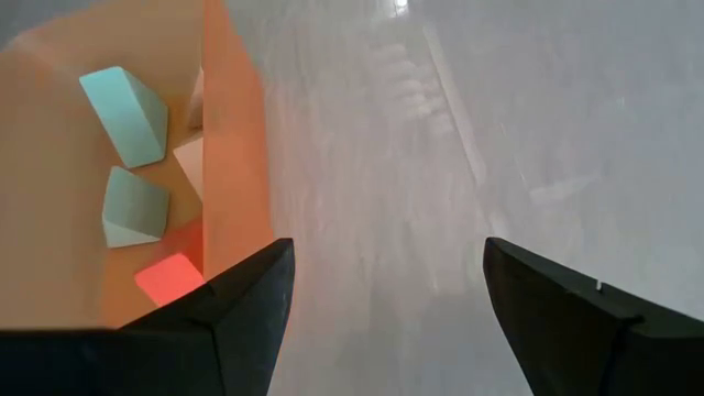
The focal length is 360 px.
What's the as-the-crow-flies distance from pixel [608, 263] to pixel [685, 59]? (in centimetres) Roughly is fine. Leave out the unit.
11

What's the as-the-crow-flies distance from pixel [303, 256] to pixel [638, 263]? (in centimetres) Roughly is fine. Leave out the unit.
15

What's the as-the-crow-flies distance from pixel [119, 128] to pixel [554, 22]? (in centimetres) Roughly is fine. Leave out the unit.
26

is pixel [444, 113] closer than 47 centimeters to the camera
yes

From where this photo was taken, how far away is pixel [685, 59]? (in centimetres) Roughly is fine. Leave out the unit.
17

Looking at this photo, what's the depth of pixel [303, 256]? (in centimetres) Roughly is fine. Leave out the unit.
18

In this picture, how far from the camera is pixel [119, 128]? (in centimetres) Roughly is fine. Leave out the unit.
22

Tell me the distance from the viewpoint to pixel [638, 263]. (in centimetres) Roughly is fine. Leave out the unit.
15

